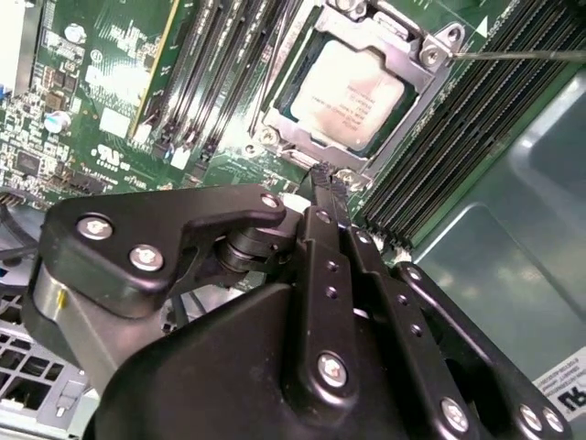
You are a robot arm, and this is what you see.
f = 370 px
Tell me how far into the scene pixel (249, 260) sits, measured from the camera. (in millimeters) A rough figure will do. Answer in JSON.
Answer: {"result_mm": 110}
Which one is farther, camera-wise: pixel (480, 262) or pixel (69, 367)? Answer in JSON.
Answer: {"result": "pixel (69, 367)"}
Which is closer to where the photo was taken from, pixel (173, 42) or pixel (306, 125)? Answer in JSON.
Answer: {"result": "pixel (173, 42)"}
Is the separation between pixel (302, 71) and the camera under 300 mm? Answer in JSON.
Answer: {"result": true}
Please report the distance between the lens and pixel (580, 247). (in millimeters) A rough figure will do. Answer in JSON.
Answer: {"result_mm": 139}
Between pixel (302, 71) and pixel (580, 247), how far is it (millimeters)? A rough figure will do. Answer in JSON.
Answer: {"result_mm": 136}
